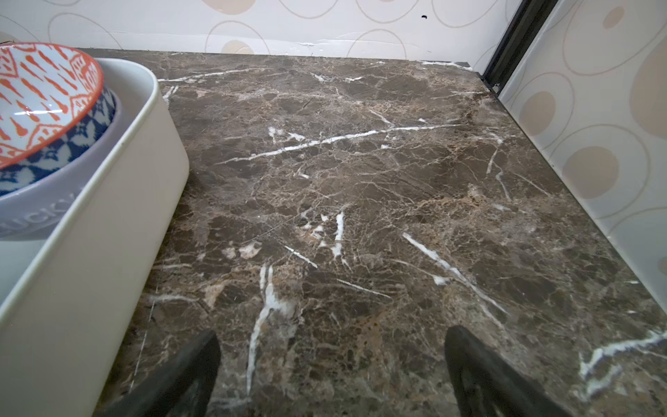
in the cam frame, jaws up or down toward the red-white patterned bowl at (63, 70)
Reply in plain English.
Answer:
Up, as the camera sees it.
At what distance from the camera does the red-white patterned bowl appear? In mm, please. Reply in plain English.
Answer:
I'd estimate 160 millimetres.
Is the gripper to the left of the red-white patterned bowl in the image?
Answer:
Nope.
